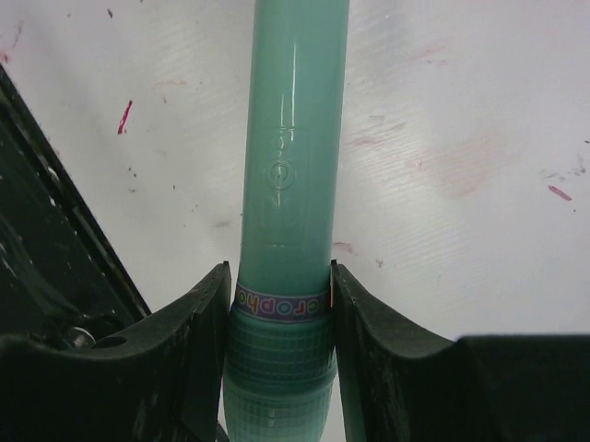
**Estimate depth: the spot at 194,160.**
The camera is 9.4 inches from the spot at 194,160.

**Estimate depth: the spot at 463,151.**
The camera is 9.2 inches from the spot at 463,151.

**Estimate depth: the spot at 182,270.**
The camera is 10.6 inches from the spot at 182,270.

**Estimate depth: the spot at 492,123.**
The camera is 8.9 inches from the spot at 492,123.

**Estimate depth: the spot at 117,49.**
The camera is 8.5 inches from the spot at 117,49.

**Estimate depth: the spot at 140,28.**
The camera is 8.3 inches from the spot at 140,28.

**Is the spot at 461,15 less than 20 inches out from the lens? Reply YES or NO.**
YES

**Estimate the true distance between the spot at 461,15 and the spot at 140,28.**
Just about 7.3 inches.

